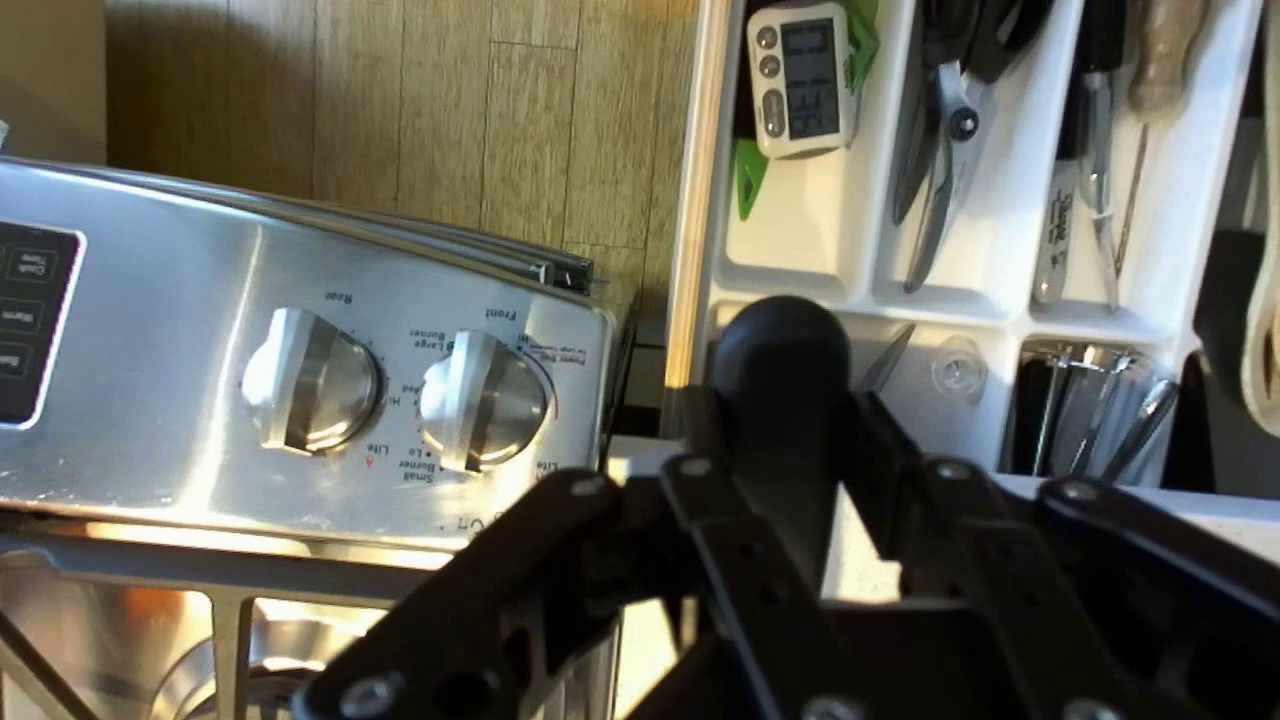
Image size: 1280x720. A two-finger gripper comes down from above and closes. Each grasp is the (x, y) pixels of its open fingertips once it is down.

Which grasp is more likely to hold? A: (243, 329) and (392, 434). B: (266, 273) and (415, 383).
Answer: A

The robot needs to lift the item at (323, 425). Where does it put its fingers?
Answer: [[300, 479], [326, 290]]

